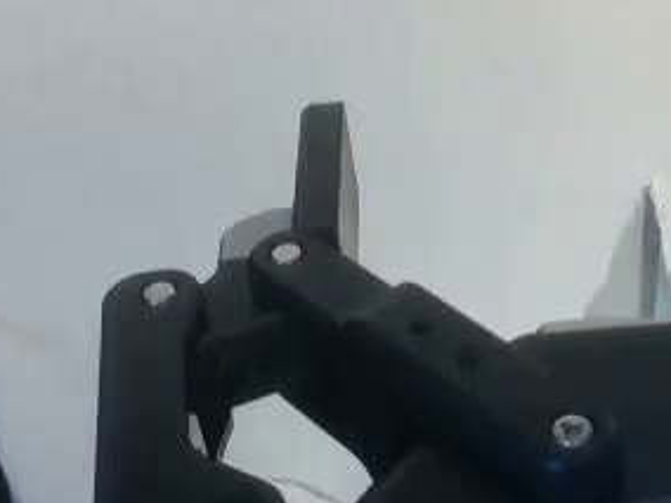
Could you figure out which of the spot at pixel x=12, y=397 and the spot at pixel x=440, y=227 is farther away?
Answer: the spot at pixel x=12, y=397
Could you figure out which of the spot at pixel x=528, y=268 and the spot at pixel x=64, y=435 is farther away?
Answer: the spot at pixel x=64, y=435
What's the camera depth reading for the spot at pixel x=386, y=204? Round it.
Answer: 71 cm
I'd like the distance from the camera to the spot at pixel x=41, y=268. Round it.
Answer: 75 cm
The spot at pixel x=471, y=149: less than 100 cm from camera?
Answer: yep
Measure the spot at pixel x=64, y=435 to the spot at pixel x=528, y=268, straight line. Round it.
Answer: 30 cm
